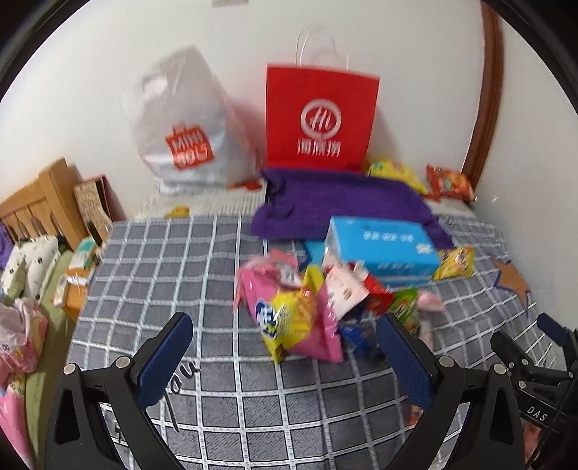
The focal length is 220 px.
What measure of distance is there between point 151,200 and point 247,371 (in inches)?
17.02

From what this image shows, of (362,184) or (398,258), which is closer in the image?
(398,258)

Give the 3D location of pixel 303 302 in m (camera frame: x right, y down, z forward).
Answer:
(0.017, 0.044, 0.187)

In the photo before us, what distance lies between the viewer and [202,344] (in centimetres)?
21.8

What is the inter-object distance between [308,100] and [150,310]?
1.468 feet

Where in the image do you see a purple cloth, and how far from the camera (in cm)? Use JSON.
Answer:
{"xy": [343, 202], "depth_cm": 43.5}

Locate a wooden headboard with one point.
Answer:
[32, 202]

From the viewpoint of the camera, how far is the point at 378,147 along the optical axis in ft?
1.742

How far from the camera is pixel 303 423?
16.3 cm

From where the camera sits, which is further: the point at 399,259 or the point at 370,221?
the point at 370,221

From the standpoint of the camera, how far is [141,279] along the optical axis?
276 millimetres

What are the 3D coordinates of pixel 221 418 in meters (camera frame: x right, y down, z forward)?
(-0.062, 0.162, 0.164)

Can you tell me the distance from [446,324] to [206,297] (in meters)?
0.330

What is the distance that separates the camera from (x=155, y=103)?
0.924ft

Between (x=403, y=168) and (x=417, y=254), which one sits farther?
(x=403, y=168)

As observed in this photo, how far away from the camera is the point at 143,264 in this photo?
0.296m

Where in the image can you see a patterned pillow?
(29,262)

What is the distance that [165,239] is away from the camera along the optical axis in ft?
1.086

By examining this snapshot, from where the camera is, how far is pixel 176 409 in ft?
0.532

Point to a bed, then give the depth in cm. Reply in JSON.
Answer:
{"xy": [151, 260], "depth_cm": 30.3}

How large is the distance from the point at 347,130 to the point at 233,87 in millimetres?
283

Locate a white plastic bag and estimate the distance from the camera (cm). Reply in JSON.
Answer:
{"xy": [188, 122], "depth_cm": 33.4}
